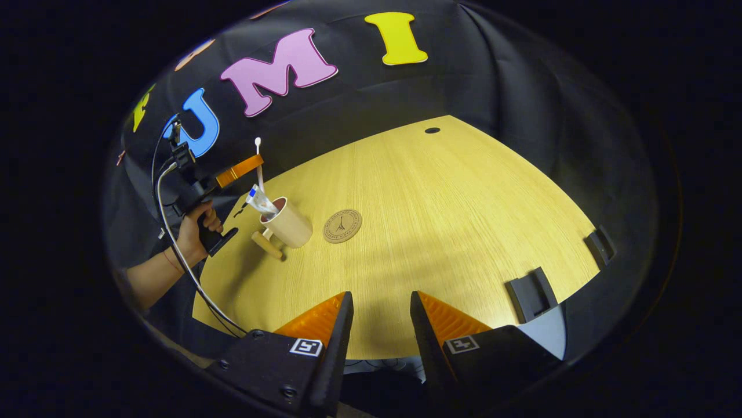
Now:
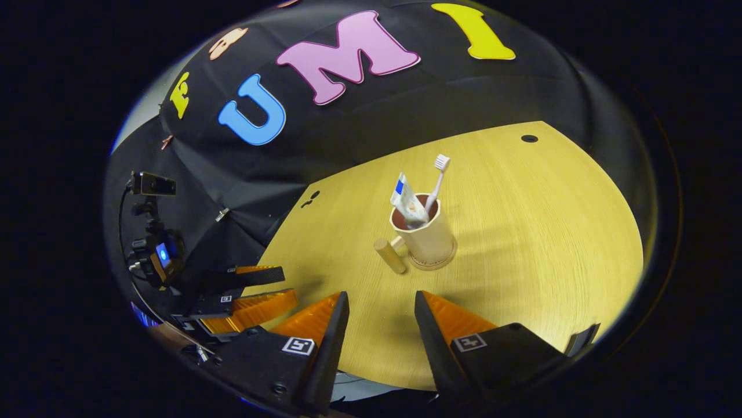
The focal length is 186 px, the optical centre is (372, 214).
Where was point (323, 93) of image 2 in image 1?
[253, 106]
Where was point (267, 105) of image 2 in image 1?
[205, 118]
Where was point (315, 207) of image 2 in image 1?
[245, 215]
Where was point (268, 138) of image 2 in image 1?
[202, 150]
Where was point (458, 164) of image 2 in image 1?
[367, 161]
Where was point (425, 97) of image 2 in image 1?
[340, 105]
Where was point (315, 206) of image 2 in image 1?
[245, 215]
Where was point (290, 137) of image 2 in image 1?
[222, 149]
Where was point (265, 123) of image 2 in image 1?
[201, 136]
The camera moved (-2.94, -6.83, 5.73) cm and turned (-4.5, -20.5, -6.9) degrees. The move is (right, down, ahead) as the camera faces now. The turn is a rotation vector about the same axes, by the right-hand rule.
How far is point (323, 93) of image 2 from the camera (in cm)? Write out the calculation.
Match in image 1: (253, 106)
Lens distortion: too large to triangulate
Estimated depth ≈ 47.0 cm
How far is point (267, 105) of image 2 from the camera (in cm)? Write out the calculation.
Match in image 1: (205, 118)
Lens distortion: too large to triangulate
Estimated depth ≈ 49.3 cm
